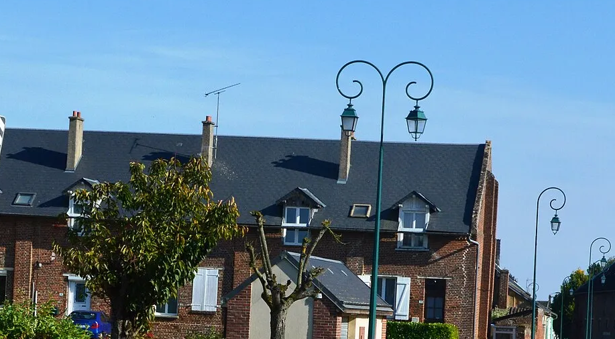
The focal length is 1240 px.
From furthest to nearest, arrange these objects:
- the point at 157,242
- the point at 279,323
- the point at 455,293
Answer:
the point at 455,293 → the point at 279,323 → the point at 157,242

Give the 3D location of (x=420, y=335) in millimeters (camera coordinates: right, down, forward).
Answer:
(4755, 6954, 51686)

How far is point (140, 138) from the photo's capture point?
190ft

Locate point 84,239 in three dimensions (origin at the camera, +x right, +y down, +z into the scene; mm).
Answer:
(-3761, 1190, 20809)

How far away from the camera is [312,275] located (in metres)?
26.9

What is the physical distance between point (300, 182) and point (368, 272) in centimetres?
525

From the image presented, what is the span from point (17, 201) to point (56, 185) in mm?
1827

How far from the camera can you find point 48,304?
18.8 meters

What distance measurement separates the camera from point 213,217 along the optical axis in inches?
827

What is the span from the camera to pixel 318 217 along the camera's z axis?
53591 millimetres

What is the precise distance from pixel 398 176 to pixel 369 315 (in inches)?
792

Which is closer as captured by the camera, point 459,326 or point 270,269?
point 270,269

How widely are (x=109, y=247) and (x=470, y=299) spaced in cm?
3408

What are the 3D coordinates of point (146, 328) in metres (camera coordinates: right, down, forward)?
(-2.78, 2.74, 21.19)

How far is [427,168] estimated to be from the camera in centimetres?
5594

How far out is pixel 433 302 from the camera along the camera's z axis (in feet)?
174

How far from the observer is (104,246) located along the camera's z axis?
20.5 metres

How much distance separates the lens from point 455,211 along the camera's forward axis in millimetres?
53502

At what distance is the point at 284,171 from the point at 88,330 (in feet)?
120

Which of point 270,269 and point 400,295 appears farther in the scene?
point 400,295

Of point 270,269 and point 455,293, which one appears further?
point 455,293

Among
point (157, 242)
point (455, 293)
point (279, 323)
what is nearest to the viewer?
point (157, 242)

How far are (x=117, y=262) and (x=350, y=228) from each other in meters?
33.0
